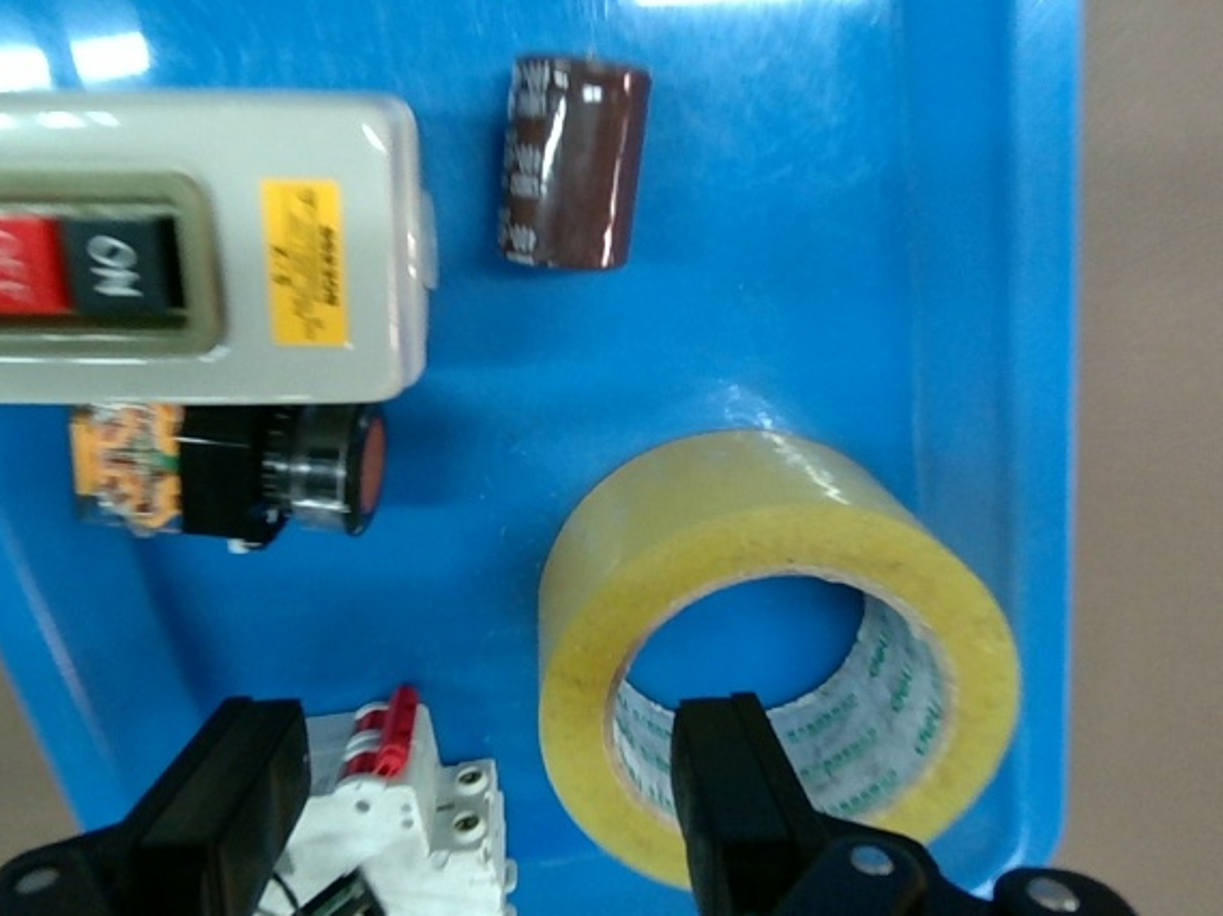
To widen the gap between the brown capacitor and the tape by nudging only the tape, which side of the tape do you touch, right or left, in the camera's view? left
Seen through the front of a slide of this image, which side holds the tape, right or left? right
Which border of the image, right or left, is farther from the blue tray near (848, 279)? left
